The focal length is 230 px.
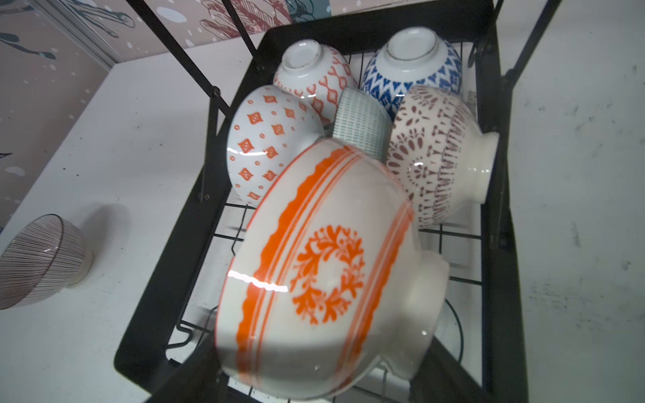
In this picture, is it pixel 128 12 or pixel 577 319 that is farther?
pixel 128 12

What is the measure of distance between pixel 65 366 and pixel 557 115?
64.2 cm

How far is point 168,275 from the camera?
22.5 cm

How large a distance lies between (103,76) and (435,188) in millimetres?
901

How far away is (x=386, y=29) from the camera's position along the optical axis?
11.59 inches

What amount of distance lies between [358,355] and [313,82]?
0.255 metres

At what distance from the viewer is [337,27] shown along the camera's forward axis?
1.008ft

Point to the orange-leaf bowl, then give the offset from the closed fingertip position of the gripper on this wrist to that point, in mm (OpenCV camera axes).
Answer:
(324, 265), offset (1, -32, -28)

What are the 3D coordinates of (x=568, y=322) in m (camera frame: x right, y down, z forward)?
(0.194, 0.090, 0.177)

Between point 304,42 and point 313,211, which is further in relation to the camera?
point 304,42

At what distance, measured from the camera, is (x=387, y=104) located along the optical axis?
23.6 cm

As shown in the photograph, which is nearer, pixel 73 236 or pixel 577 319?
pixel 577 319

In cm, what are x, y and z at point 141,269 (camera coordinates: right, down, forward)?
(-25.0, 9.1, 31.4)

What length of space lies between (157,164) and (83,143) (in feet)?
0.850

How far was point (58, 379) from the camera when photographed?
28.1cm

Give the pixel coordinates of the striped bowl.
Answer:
(38,261)

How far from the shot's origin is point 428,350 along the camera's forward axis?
2.95 inches

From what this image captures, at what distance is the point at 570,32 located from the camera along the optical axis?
0.274 meters

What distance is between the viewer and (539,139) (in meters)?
0.236
